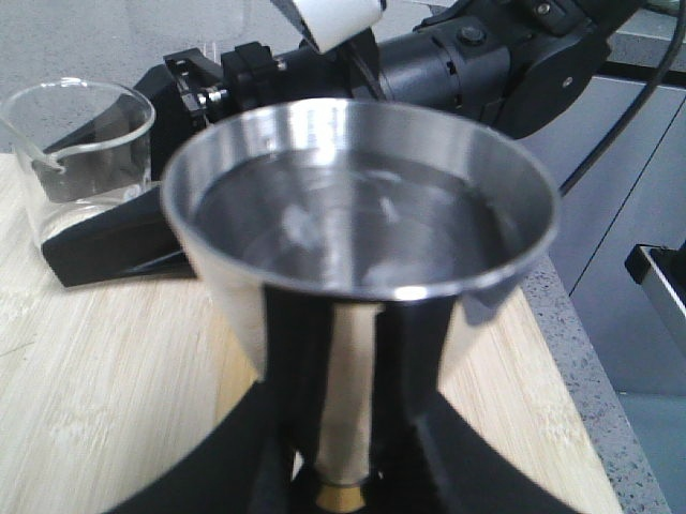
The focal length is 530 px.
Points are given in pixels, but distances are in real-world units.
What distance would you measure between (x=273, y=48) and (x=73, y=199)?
32.3cm

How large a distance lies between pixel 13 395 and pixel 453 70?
0.670 ft

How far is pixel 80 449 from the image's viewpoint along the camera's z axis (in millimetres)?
157

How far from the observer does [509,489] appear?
6.5 centimetres

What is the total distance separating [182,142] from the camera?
0.782 feet

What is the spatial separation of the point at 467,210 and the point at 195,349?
12.4cm

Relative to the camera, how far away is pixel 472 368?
0.201 meters

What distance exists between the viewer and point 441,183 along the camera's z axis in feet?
0.350

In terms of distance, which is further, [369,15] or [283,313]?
[369,15]

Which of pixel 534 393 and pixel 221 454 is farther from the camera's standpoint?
pixel 534 393

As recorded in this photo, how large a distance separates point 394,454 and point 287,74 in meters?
0.159

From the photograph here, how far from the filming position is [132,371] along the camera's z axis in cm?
17.9

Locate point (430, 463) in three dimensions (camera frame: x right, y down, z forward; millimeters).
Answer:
(12, 31, 72)

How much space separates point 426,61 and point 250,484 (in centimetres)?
19.8

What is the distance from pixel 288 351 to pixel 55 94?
0.179 meters

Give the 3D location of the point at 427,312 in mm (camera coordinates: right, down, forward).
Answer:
(10, 9, 61)

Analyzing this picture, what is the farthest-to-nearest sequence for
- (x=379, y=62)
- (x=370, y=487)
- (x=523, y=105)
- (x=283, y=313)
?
1. (x=523, y=105)
2. (x=379, y=62)
3. (x=370, y=487)
4. (x=283, y=313)

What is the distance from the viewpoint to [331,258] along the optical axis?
0.358ft

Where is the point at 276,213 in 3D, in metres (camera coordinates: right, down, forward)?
(-0.014, -0.004, 0.106)

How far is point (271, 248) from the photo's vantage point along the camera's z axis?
10.6 centimetres

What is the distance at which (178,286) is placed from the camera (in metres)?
0.211

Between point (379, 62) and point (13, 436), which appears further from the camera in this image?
point (379, 62)

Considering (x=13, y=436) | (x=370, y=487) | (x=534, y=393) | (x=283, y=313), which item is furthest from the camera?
(x=534, y=393)
